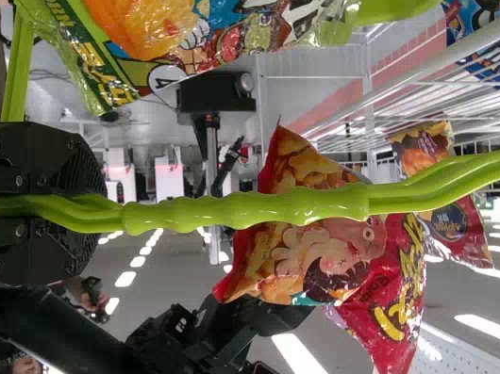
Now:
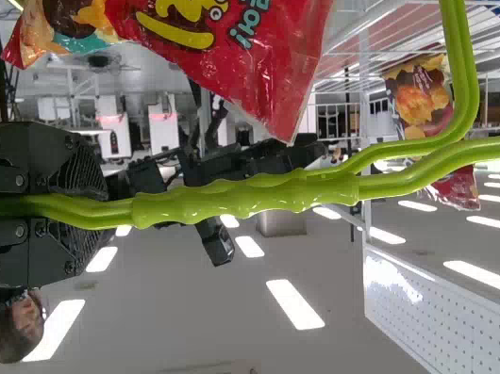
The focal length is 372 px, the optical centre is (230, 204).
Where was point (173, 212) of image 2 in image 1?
moved
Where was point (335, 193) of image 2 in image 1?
moved
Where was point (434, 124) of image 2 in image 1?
hidden
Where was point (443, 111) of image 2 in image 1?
hidden
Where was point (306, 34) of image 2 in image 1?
moved
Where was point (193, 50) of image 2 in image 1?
moved
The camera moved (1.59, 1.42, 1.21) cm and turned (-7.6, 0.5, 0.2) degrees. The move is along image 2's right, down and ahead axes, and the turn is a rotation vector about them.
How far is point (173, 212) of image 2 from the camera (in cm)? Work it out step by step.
In image 1: it moved, so can't triangulate
Estimated depth ≈ 13.8 cm
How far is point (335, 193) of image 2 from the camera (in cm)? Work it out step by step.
In image 1: it moved, so can't triangulate
Estimated depth ≈ 13.6 cm
